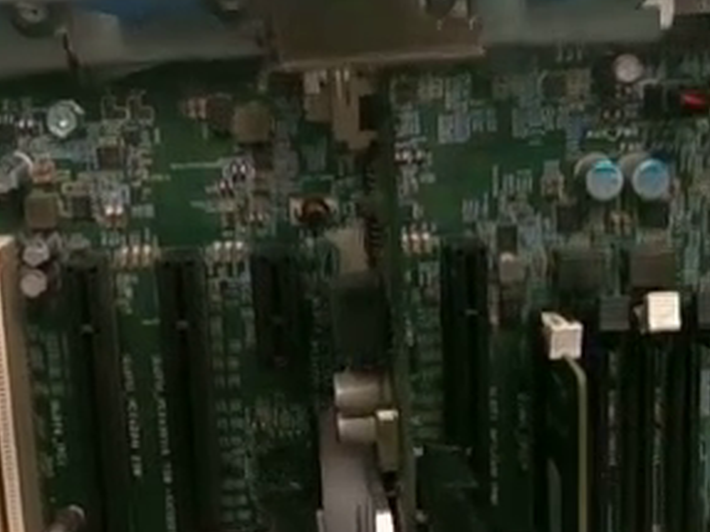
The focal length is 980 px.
Need depth of point (x=110, y=248) from the camera. [mm] Number only. 211
Is the gap between the camera and point (x=122, y=11) smaller than 70 millimeters? no
the depth at point (x=8, y=30), in mm? Number only. 95
Can you tell how far point (x=213, y=392) is from the camera, in mm? Number only. 220
380 millimeters — is point (x=431, y=199) closer than that to the camera? yes
Give an estimate of the distance between point (x=122, y=11) and point (x=110, y=248). [mm] Number only. 124
depth of point (x=545, y=488)
[mm] Number only. 221
